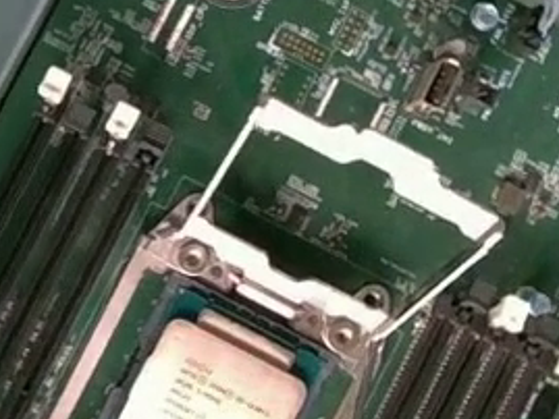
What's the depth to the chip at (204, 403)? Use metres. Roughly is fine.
0.23 metres.
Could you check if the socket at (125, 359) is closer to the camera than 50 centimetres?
Yes.
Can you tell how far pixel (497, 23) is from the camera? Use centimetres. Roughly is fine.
24 centimetres.
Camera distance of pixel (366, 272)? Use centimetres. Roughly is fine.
24 centimetres.
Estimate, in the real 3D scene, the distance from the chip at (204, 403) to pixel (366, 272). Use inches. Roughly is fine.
2 inches.
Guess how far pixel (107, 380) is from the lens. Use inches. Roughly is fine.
9 inches.
